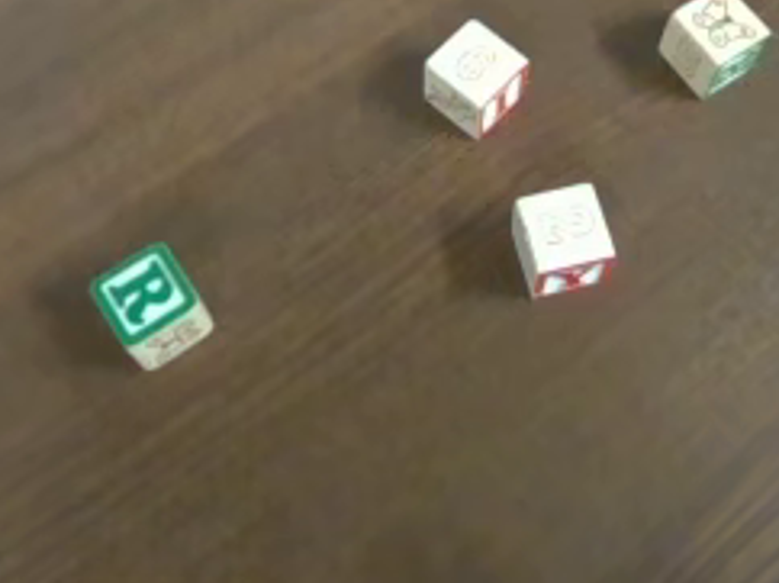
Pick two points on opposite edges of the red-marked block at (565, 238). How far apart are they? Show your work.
True span ≈ 3.4 cm
Endpoints: (519, 252), (605, 227)
Apparent span = √((605 − 519)² + (252 − 227)²) = 90 px
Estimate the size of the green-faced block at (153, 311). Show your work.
True span ≈ 4.2 cm
Endpoints: (122, 261), (181, 354)
Apparent span = √((181 − 122)² + (354 − 261)²) = 110 px
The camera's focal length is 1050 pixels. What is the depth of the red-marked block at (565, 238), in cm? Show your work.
Depth = focal length × true span ÷ apparent span = 1050 × 3.4 ÷ 90 = 39.7 cm
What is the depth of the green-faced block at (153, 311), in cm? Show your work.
Depth = focal length × true span ÷ apparent span = 1050 × 4.2 ÷ 110 = 40.1 cm
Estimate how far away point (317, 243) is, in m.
0.416
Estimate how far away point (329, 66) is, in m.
0.453
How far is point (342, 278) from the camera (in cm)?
41.0
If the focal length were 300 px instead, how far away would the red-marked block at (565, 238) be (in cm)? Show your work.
Depth = focal length × true span ÷ apparent span = 300 × 3.4 ÷ 90 = 11.3 cm
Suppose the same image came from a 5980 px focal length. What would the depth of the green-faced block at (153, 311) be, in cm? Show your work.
Depth = focal length × true span ÷ apparent span = 5980 × 4.2 ÷ 110 = 228.3 cm
